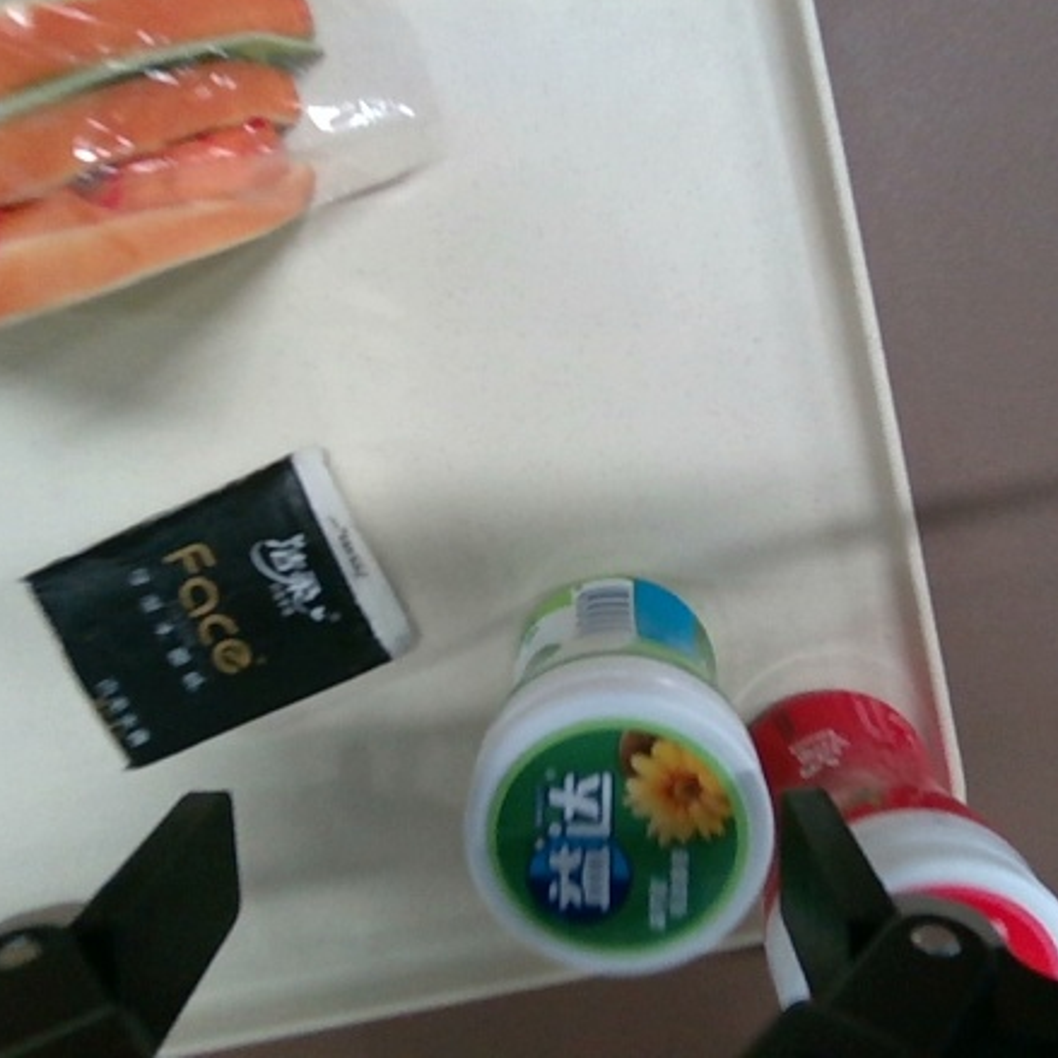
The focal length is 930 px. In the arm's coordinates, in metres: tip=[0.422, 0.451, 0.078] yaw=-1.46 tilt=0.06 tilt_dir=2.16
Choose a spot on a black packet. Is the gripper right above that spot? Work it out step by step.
Black packet: at (244, 601)
Where the gripper would land: (520, 785)
Error right in the image ≈ -0.071 m
Error up in the image ≈ 0.017 m
Image right, in the arm's axes = (cos(yaw), sin(yaw)) = (cos(-1.46), sin(-1.46)) = (0.111, -0.994)
Image up, in the arm's axes = (-sin(yaw), cos(yaw)) = (0.994, 0.111)
Move = error right × image right + error up × image up = -0.071 × (0.111, -0.994) + 0.017 × (0.994, 0.111) = (0.009, 0.072) m
New position = tip + move = (0.422, 0.451) + (0.009, 0.072) = (0.431, 0.523) m
Distance to move = √(0.009² + 0.072²) = 0.073 m
Lined up (within 0.02 m)? 0.073 ≥ 0.02, so no
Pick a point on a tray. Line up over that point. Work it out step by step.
Tray: at (582, 348)
Where the gripper would land: (520, 785)
Error right in the image ≈ 0.007 m
Error up in the image ≈ 0.073 m
Image right, in the arm's axes = (cos(yaw), sin(yaw)) = (cos(-1.46), sin(-1.46)) = (0.111, -0.994)
Image up, in the arm's axes = (-sin(yaw), cos(yaw)) = (0.994, 0.111)
Move = error right × image right + error up × image up = 0.007 × (0.111, -0.994) + 0.073 × (0.994, 0.111) = (0.073, 0.001) m
New position = tip + move = (0.422, 0.451) + (0.073, 0.001) = (0.495, 0.452) m
Distance to move = √(0.073² + 0.001²) = 0.073 m
Lined up to begin with (within 0.02 m)? 0.073 ≥ 0.02, so no
